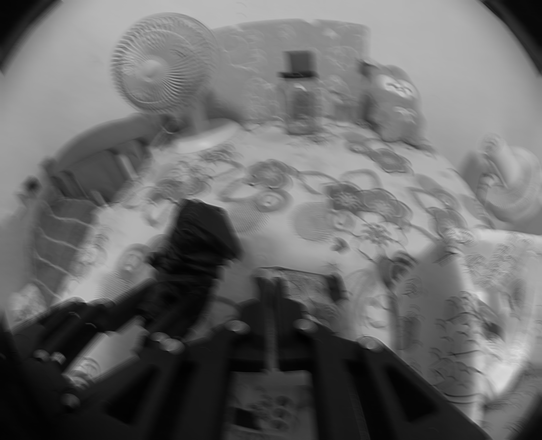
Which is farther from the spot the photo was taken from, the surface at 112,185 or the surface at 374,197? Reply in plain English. Between the surface at 112,185 and the surface at 374,197, the object deeper in the scene is the surface at 112,185.
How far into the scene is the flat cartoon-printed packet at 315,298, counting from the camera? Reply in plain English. The flat cartoon-printed packet at 315,298 sits 14.6 centimeters from the camera.
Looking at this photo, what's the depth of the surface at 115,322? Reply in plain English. Measured from the camera, the surface at 115,322 is 9.6 centimeters away.
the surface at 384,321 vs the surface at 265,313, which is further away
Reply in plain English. Out of the surface at 384,321 and the surface at 265,313, the one further from the camera is the surface at 384,321.
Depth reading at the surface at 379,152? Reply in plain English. In this image, the depth of the surface at 379,152 is roughly 34.2 centimeters.
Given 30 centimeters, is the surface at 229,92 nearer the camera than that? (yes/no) no
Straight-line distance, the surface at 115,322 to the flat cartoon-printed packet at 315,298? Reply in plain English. In the real scene, the surface at 115,322 and the flat cartoon-printed packet at 315,298 are separated by 14.0 centimeters, point to point.
